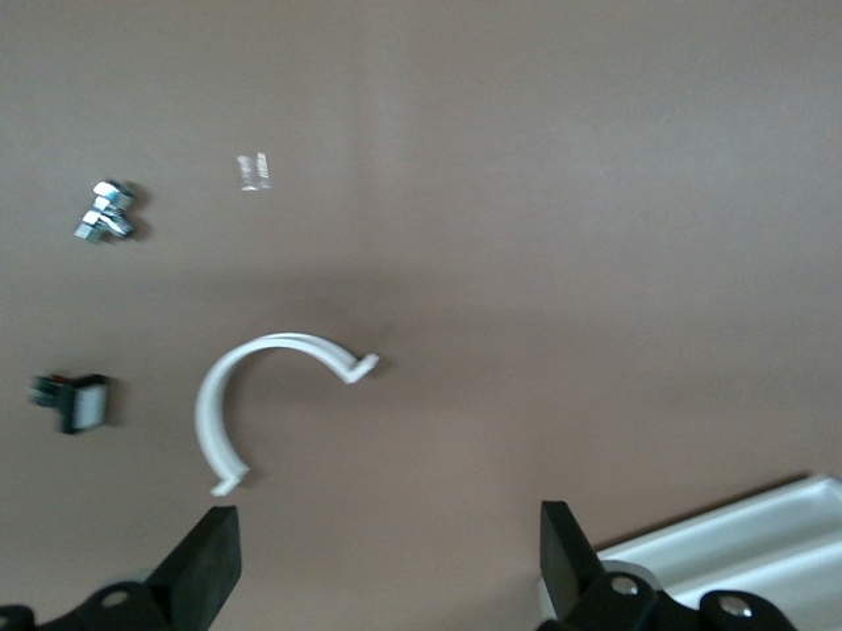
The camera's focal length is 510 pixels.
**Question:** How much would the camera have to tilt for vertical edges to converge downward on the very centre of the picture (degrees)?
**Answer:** 12

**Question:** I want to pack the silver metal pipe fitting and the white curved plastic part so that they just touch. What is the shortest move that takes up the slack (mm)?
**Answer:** 133

